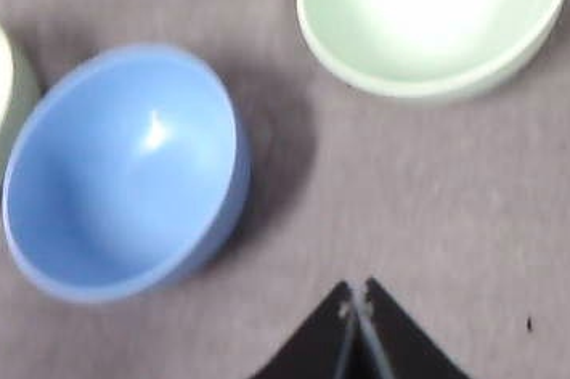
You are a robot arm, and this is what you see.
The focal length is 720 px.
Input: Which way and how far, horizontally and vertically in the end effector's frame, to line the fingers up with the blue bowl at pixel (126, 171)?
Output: left: 13.7 cm, down: 9.0 cm
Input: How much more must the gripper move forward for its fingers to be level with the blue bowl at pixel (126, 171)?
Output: roughly 28.4 cm
